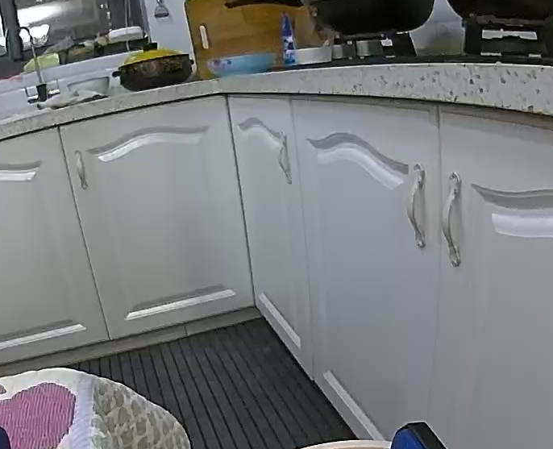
Depth comparison of the surface at x=478, y=410 and the surface at x=270, y=271: the farther is the surface at x=270, y=271.
Of the surface at x=164, y=0 and the surface at x=93, y=253, the camera is farther from the surface at x=164, y=0.
Depth comparison of the surface at x=178, y=254 and the surface at x=109, y=99: the farther is the surface at x=178, y=254.
